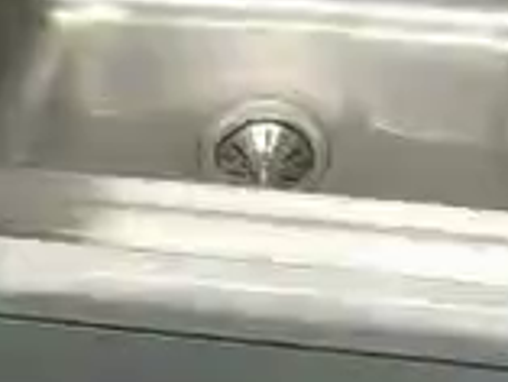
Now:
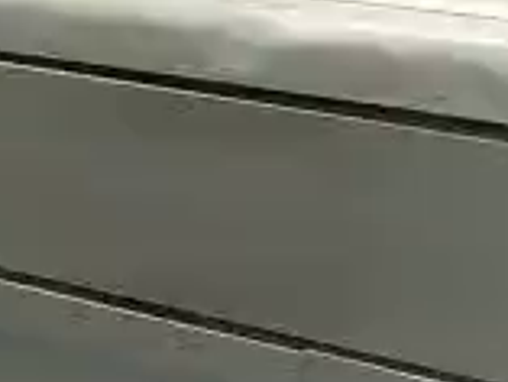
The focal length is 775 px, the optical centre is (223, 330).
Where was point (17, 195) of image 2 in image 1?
out of view
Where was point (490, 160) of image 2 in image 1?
[211, 349]
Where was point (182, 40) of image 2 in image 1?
out of view
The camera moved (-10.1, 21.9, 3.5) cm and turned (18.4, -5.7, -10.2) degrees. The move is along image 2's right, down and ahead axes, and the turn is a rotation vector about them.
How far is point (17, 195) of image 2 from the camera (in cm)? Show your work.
Same point in image 1: out of view, so can't triangulate
Estimated depth ≈ 46.9 cm
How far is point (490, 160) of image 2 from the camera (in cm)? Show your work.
Same point in image 1: (211, 349)
Lens distortion: small
With the camera's turn undone = (211, 349) rotated by (-18.4, 5.7, 10.2) degrees = (263, 613)
Disparity in y = 613 − 160 = 453 px
Pixels from centre = 613 − 330 = 283 px
Depth = (focal length × move down − pixels from centre × move ahead) / disparity = (775 × 21.9 − 283 × 3.5) / 453 = (16972.5 − 990.5) / 453 = 15982 / 453 = 35.3 cm
